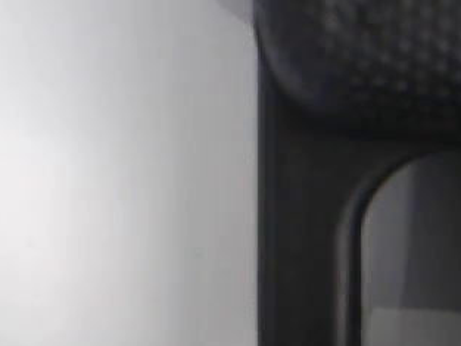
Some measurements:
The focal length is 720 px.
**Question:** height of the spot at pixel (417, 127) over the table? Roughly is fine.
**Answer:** roughly 4 cm

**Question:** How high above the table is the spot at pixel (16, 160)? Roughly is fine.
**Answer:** roughly 0 cm

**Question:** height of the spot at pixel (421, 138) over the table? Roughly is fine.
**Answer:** roughly 4 cm

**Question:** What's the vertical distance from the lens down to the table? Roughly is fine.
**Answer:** roughly 13 cm

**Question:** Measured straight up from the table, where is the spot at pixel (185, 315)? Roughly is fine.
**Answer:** roughly 0 cm

